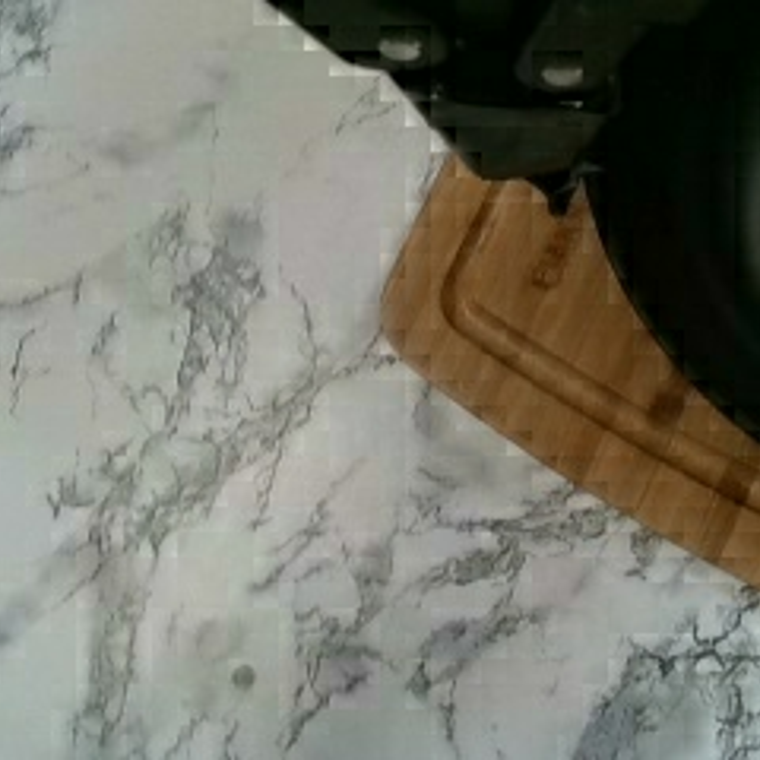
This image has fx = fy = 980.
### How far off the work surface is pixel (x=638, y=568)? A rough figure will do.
0 mm.

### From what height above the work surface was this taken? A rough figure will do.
256 mm.

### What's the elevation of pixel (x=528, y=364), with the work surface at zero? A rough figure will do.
19 mm.

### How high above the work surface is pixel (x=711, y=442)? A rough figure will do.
17 mm.

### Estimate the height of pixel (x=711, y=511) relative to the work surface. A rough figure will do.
18 mm.

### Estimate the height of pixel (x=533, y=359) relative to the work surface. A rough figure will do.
19 mm.

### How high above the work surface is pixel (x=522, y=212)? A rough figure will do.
19 mm.

